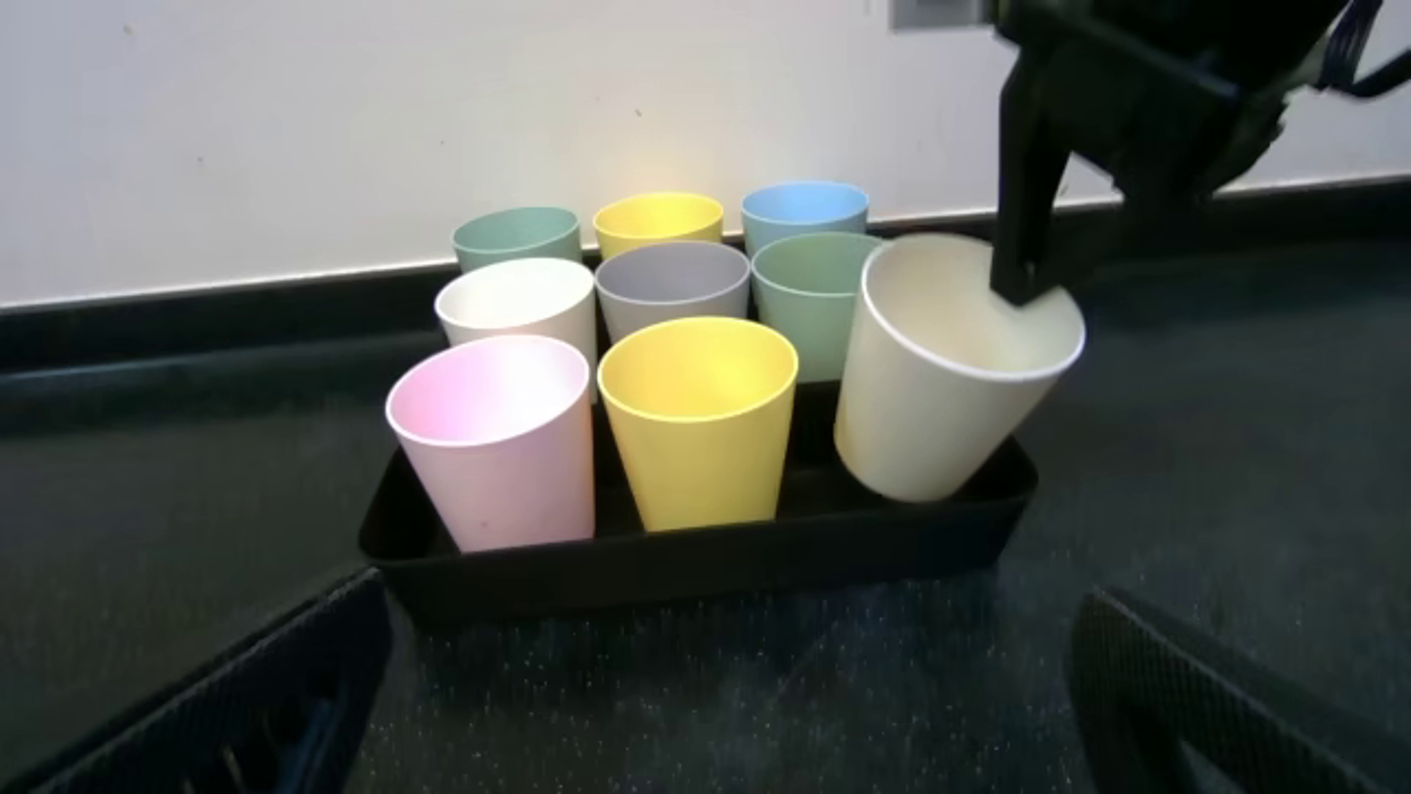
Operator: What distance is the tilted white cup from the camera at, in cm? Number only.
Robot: 22.8
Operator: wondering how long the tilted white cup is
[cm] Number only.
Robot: 9.7
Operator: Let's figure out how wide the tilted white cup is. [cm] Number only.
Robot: 6.7
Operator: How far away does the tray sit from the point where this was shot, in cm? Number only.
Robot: 27.0
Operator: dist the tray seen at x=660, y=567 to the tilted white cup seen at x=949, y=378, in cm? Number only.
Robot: 12.5
